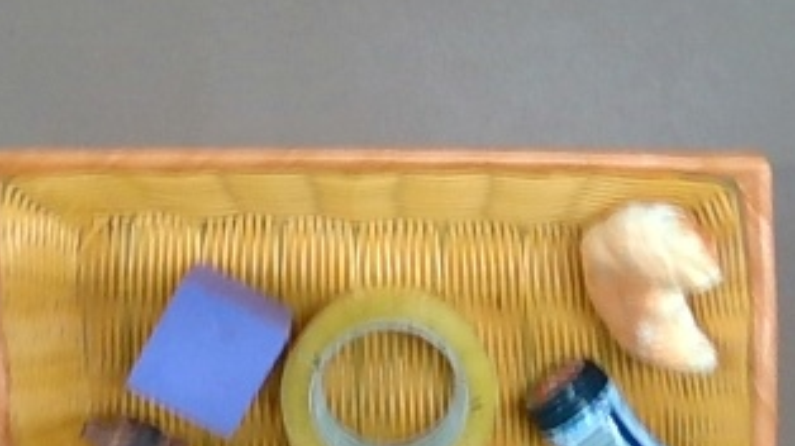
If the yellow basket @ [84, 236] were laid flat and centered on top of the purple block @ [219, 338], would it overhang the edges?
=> yes
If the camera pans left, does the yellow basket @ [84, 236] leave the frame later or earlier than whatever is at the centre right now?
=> later
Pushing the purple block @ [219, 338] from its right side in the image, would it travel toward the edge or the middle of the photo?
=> the edge
